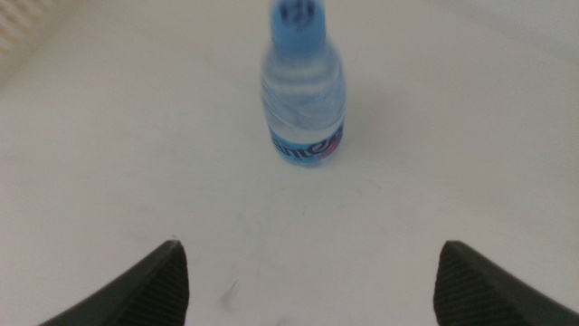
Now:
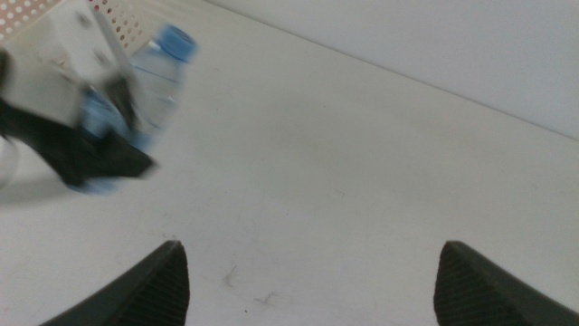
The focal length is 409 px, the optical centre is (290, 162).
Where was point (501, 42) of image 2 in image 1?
out of view
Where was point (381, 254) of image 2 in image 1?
[424, 268]
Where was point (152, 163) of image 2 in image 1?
moved
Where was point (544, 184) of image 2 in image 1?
out of view
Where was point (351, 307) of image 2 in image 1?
out of view
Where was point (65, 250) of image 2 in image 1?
[6, 254]
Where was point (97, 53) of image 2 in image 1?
moved
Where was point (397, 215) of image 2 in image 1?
[446, 213]
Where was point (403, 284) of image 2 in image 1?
hidden
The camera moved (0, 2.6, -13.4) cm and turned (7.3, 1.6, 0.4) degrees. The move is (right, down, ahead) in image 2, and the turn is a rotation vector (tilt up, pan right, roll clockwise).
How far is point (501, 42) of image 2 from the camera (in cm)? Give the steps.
Same point in image 1: out of view, so can't triangulate
Depth by eye ≈ 49.0 cm
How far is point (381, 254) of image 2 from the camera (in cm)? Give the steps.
Same point in image 1: (424, 268)
Lens distortion: small
Corrected for the turn = (424, 268) rotated by (-7.3, -1.6, -0.4) degrees = (418, 324)
Disparity in y = 324 - 254 = 70 px
Pixels from centre = 324 - 162 = 162 px
Depth = (focal length × move down - pixels from centre × move ahead) / disparity = (409 × 2.6 - 162 × (-13.4)) / 70 = (1063.4 - (-2170.8)) / 70 = 3234.2 / 70 = 46.2 cm
